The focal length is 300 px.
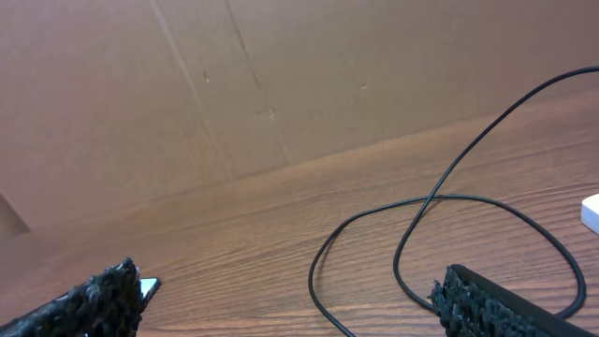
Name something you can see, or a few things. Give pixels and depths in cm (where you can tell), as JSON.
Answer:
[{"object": "brown wood-grain counter", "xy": [234, 234], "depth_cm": 49.2}, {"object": "long thin black looping cable", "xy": [432, 197]}]

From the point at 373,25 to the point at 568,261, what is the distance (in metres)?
0.435

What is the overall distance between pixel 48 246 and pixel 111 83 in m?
0.442

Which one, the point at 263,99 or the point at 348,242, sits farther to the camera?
the point at 263,99

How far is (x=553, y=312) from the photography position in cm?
23.6

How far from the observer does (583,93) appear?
506 mm

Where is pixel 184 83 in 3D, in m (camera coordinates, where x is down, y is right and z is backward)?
(-0.172, -0.231, -0.625)

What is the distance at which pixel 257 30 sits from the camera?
55.9 cm

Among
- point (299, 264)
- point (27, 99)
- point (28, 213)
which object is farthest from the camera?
point (28, 213)

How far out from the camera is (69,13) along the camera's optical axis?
1.959 ft

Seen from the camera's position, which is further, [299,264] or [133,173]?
[133,173]

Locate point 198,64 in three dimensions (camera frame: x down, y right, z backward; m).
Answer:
(-0.205, -0.195, -0.603)

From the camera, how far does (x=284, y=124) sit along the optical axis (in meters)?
0.631

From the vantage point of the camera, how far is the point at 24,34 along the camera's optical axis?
0.629 meters

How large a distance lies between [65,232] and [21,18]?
50.6cm

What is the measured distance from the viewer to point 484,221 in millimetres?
339

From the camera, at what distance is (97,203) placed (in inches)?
31.70

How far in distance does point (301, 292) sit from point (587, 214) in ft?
0.953
